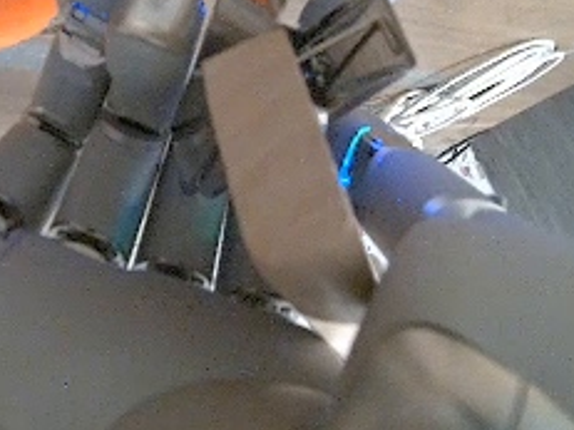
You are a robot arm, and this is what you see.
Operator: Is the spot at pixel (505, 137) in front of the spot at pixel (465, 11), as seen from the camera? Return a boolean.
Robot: false
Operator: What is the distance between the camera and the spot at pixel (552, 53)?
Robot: 592 millimetres
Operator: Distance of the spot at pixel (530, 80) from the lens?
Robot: 673 millimetres
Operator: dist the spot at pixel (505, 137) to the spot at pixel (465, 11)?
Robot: 1758 millimetres
